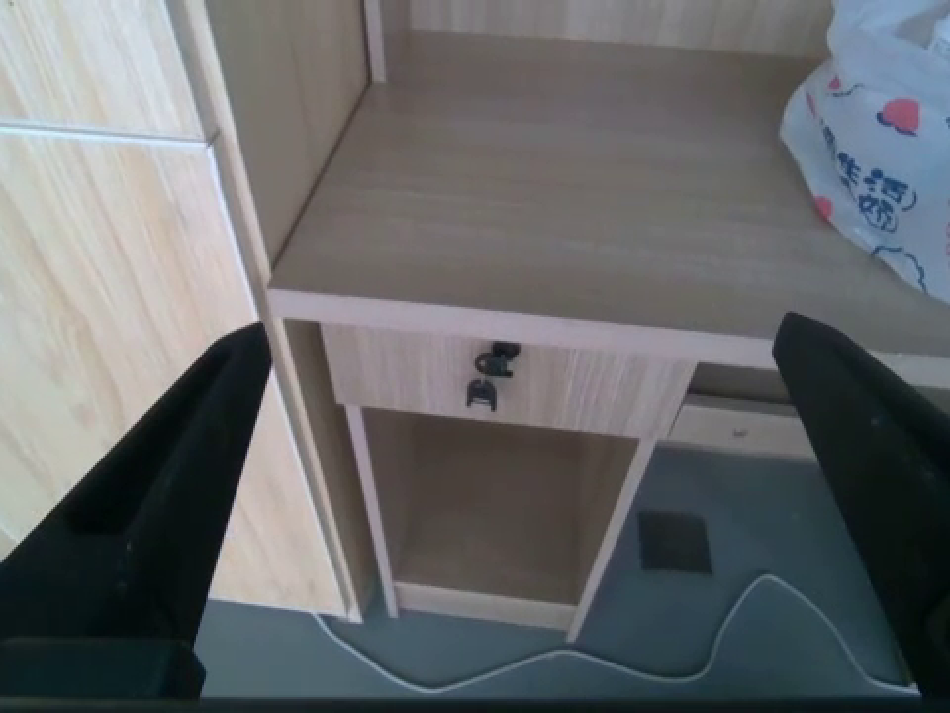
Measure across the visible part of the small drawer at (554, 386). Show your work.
True size ~ 26.4 cm
Opposite edges: (329, 363), (677, 400)
Size in pixels = sqrt((677 - 329)**2 + (400 - 363)**2) = 350 px
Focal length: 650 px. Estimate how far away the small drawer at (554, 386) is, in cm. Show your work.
Depth = focal length * true size / size in pixels = 650 * 26.4 / 350 = 49.0 cm
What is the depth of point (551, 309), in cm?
42.7
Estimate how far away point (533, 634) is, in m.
0.910
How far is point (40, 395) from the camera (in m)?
0.565
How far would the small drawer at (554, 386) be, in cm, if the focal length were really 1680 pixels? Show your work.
Depth = focal length * true size / size in pixels = 1680 * 26.4 / 350 = 126.7 cm
